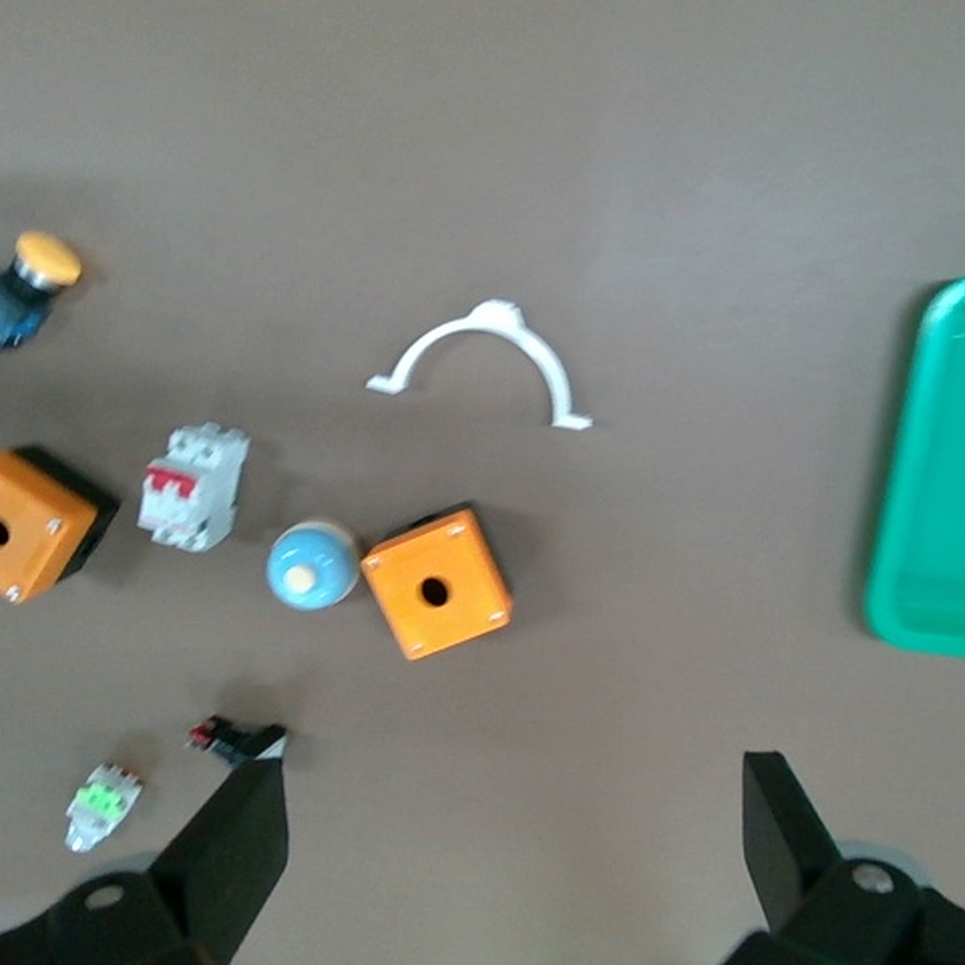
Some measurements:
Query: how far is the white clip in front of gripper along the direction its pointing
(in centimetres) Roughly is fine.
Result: Close to 38 centimeters.
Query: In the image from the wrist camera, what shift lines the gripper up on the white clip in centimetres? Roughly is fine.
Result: About 3 centimeters left and 13 centimeters up.
